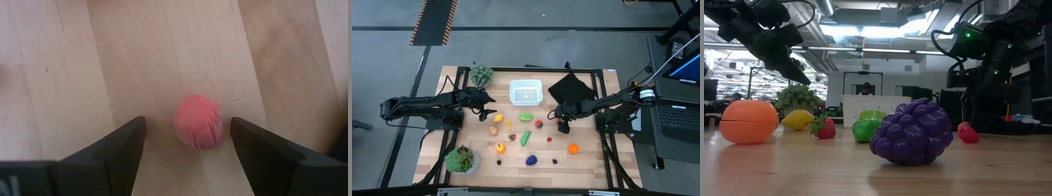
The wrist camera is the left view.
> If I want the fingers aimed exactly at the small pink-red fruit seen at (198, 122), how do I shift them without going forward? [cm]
0.3 cm to the right / 0.8 cm up
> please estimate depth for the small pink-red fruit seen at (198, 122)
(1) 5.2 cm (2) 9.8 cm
2
